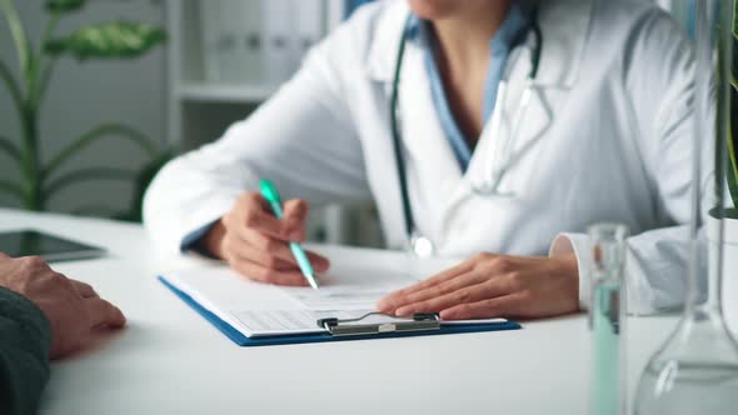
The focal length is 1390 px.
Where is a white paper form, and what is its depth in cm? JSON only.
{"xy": [303, 303], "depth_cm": 123.0}
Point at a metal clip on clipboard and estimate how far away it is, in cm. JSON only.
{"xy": [379, 326], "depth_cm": 113.0}
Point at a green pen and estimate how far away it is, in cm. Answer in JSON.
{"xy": [293, 246], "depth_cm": 136.6}
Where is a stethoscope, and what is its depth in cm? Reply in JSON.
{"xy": [493, 163], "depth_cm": 156.6}
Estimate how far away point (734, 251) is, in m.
1.09
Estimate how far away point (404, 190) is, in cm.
169.5
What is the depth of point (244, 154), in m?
1.72
